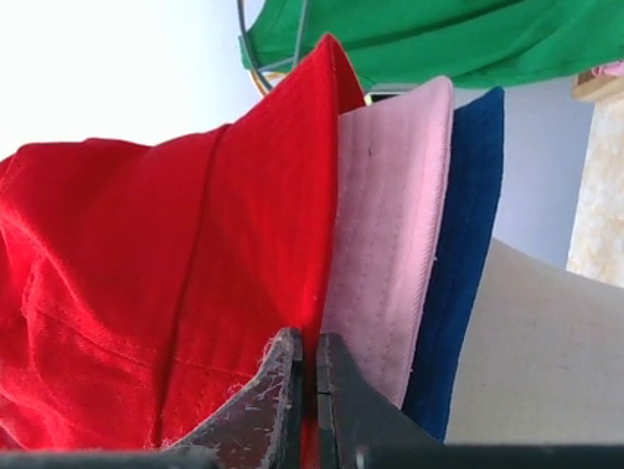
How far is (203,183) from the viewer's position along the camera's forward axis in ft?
0.667

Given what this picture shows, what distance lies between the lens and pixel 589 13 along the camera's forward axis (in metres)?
0.574

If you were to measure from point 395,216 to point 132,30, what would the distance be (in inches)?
32.38

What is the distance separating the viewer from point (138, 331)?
18.6cm

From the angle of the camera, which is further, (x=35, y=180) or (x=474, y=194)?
(x=35, y=180)

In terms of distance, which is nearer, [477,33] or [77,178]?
[77,178]

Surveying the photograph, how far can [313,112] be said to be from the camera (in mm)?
177

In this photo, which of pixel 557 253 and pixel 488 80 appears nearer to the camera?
pixel 488 80

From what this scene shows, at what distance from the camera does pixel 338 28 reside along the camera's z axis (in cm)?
72.7

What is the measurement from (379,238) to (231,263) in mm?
51

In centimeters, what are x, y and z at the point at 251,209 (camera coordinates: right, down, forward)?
(-1.9, -0.8, 18.8)

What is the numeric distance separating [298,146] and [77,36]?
83.2 centimetres

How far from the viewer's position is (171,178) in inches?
8.29

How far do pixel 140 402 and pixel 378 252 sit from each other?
0.090 meters

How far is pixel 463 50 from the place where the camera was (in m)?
0.695

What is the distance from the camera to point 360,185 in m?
0.170

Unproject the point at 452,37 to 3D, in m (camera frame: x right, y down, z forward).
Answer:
(0.172, -0.239, 0.701)

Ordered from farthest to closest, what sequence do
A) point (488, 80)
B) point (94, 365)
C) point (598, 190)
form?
point (598, 190) → point (488, 80) → point (94, 365)

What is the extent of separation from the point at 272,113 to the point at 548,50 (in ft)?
1.708

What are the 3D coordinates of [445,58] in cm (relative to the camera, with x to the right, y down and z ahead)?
(16.3, -21.4, 70.2)

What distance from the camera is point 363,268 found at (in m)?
0.165

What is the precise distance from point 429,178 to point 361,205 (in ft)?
0.069

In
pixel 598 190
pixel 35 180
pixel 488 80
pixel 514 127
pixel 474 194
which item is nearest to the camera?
pixel 474 194
